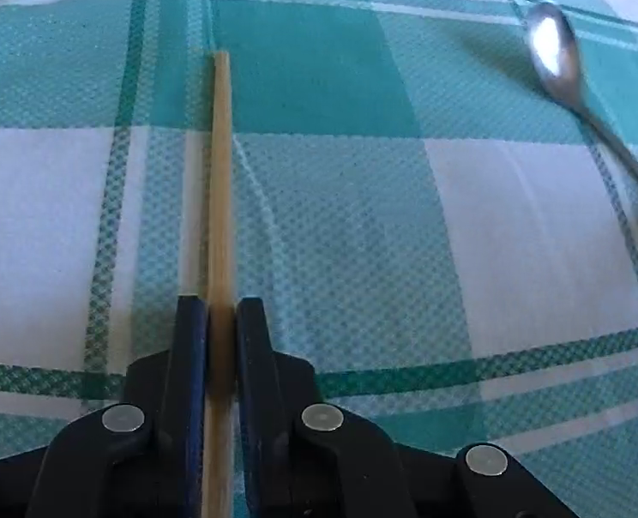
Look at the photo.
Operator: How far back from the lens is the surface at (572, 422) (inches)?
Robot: 5.3 inches from the camera.
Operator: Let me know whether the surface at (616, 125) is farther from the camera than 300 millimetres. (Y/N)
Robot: N
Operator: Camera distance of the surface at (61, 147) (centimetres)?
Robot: The camera is 14.0 centimetres from the surface at (61, 147).
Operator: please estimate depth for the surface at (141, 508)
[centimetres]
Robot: Roughly 6.5 centimetres from the viewpoint.
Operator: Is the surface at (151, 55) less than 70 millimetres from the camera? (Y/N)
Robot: N
